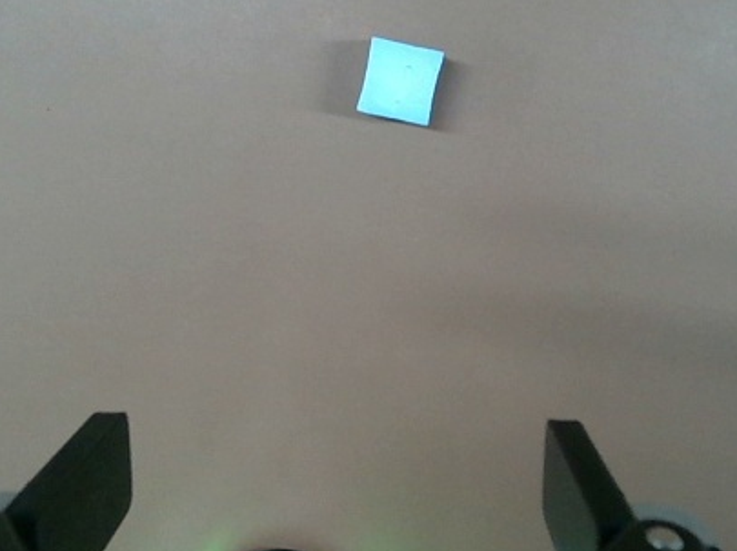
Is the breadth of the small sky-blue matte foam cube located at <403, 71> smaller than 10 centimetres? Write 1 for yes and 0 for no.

1

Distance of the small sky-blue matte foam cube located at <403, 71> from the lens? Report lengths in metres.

0.577

